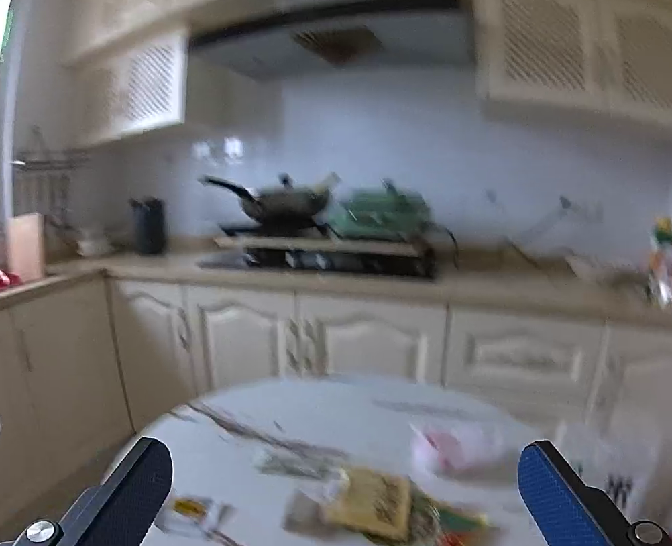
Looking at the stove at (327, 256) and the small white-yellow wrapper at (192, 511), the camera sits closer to the small white-yellow wrapper.
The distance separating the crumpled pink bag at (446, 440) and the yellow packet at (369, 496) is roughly 17cm.
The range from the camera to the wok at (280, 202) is 128cm.
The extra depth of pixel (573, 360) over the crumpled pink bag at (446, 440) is 40cm.
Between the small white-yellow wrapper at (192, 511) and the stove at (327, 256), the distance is 91cm.
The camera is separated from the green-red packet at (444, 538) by 32cm.
